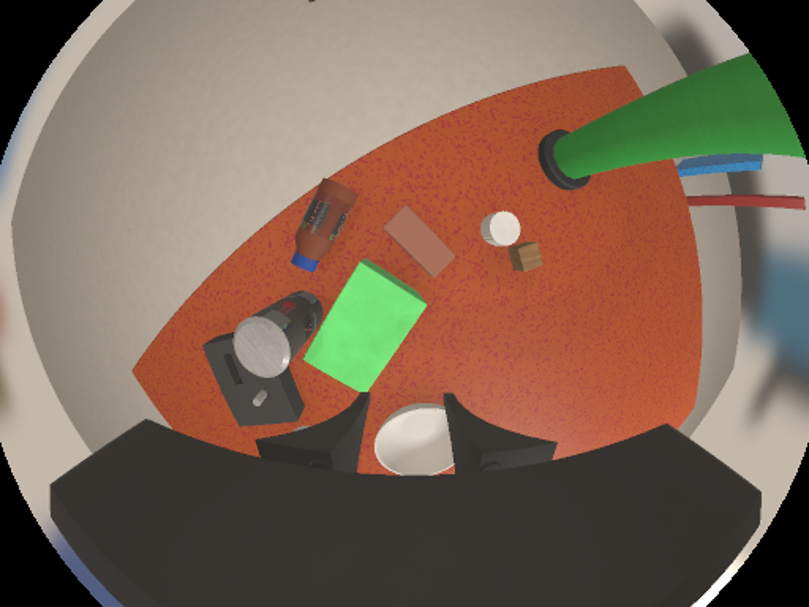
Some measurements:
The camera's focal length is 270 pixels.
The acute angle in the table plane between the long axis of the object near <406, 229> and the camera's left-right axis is 45 deg.
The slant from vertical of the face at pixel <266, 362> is 90 deg.
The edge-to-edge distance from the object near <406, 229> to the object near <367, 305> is 1 inch.
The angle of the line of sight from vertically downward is 13 deg.
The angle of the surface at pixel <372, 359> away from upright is 90 deg.
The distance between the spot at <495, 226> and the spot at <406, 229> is 4 inches.
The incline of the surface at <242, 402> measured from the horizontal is 0 deg.
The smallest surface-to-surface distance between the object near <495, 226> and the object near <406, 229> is 2 inches.
